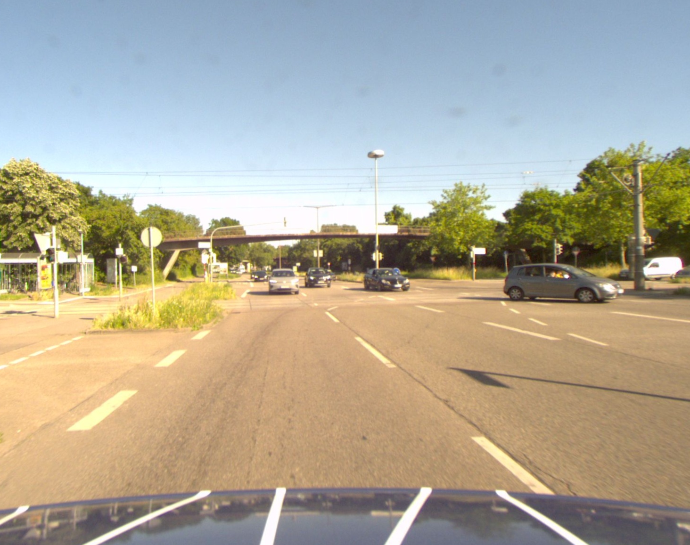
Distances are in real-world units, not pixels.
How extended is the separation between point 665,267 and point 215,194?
34.7 m

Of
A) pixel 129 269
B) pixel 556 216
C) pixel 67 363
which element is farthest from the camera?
pixel 556 216

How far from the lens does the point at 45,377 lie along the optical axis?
6646mm

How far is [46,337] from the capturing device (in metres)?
10.5

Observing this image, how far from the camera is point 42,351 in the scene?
29.1ft

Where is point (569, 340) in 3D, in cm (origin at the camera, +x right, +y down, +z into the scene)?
(473, 147, 1014)

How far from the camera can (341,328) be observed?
12228 mm

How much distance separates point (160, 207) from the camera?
2306 inches

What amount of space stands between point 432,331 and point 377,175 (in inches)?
1210

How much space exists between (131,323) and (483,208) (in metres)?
46.9

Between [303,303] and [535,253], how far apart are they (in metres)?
59.2

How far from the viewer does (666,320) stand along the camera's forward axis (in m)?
13.5

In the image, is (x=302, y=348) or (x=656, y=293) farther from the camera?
(x=656, y=293)

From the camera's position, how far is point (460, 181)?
5069 centimetres

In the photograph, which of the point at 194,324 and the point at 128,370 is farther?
the point at 194,324

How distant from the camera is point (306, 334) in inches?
439

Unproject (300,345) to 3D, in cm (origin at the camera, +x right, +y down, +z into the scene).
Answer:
(-106, 163, 946)

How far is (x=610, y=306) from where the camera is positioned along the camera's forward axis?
17.5 metres

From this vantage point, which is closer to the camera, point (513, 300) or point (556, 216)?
point (513, 300)

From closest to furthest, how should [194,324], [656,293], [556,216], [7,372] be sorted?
[7,372], [194,324], [656,293], [556,216]

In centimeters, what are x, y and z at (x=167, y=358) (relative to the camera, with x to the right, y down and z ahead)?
(-361, 174, 817)

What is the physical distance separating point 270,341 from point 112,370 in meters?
3.75

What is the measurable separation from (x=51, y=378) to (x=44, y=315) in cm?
1295
